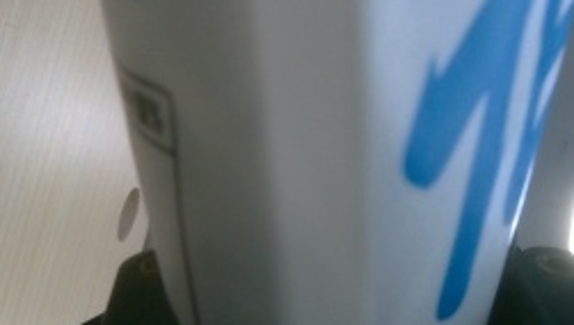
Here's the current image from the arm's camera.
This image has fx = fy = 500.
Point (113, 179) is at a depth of 0.357 metres.
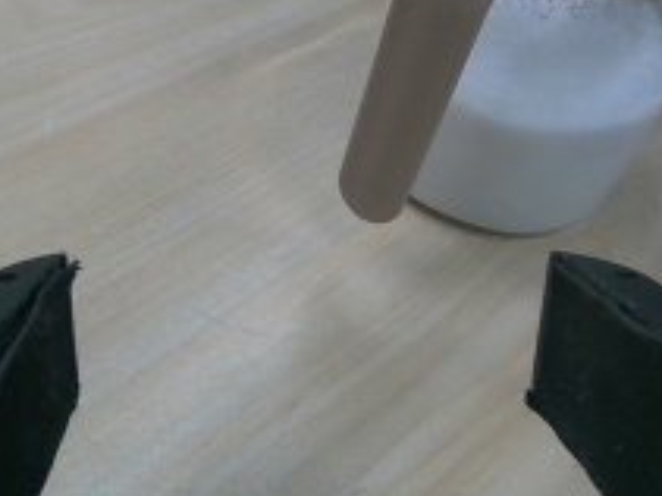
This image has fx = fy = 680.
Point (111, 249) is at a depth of 0.176 metres.
